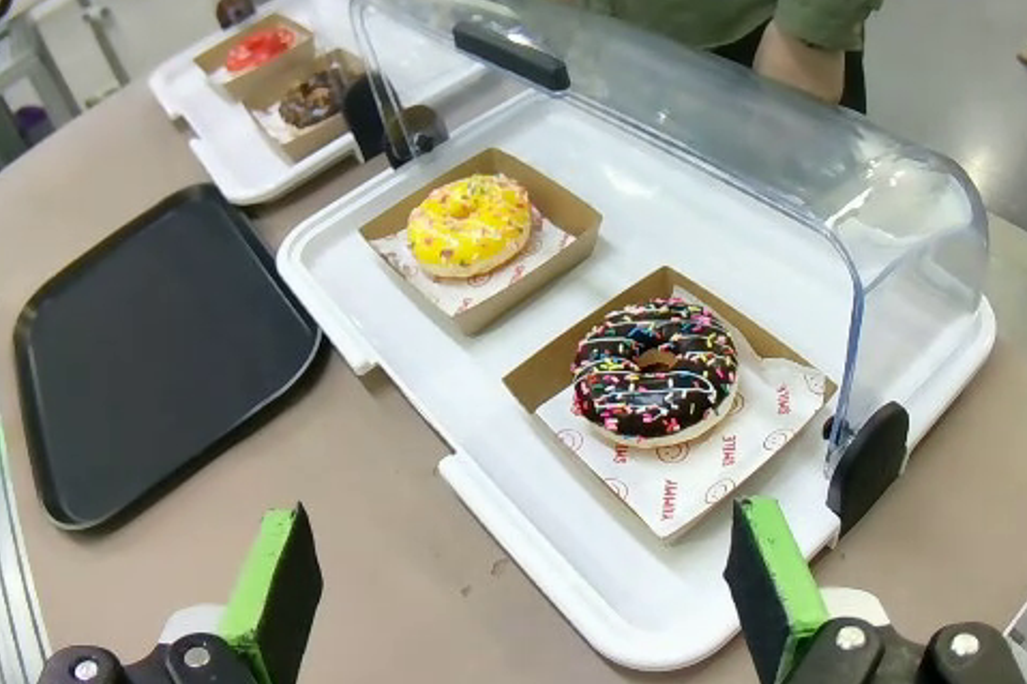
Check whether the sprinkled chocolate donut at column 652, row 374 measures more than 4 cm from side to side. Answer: Yes
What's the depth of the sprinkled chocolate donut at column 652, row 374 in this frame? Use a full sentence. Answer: Along the camera's viewing axis, the sprinkled chocolate donut at column 652, row 374 is 40.9 cm out.
